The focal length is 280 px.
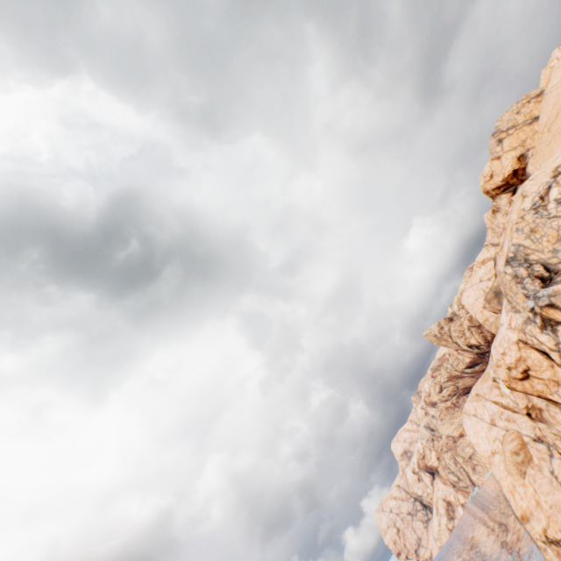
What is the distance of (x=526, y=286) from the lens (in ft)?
74.5

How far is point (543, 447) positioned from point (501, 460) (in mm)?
7397

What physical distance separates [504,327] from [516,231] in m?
9.02

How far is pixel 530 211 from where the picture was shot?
72.4 ft

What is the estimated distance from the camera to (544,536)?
35438mm

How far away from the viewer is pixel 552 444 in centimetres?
2844

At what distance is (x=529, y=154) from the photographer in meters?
36.7

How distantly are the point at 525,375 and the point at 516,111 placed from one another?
3860 cm

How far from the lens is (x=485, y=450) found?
4303 centimetres

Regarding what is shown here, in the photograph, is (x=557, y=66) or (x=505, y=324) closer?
(x=505, y=324)

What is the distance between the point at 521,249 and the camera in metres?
23.0

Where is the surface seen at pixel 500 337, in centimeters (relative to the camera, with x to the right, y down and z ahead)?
(2072, 534, 2647)

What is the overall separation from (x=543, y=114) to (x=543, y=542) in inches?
2029

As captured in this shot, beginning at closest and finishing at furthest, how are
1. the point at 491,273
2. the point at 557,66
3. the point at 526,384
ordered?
the point at 526,384, the point at 557,66, the point at 491,273

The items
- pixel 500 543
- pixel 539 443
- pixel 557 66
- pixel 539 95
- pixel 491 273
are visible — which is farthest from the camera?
pixel 500 543

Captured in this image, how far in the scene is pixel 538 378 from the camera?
24312 mm

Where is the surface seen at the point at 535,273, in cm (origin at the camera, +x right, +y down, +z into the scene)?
(2026, -59, 2231)

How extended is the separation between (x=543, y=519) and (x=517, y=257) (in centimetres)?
3751

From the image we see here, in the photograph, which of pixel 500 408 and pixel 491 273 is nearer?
pixel 500 408

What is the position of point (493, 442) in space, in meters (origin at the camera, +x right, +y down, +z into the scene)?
(31.67, 24.00, 41.62)

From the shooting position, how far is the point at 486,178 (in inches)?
1677

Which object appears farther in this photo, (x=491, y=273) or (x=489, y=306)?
(x=491, y=273)

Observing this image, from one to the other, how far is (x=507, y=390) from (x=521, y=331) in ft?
37.4
